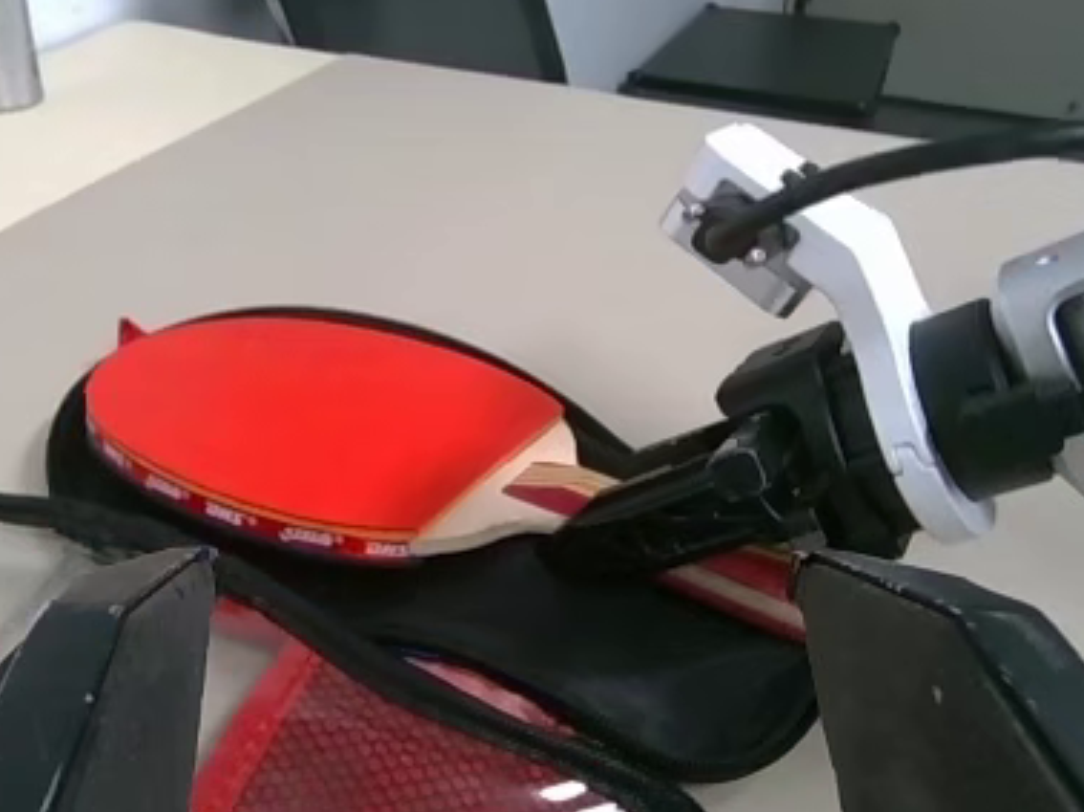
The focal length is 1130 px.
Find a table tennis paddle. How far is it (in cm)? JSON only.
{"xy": [305, 463], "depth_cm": 35.0}
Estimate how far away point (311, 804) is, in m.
0.264
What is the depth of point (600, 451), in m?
0.377
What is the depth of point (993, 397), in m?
0.250
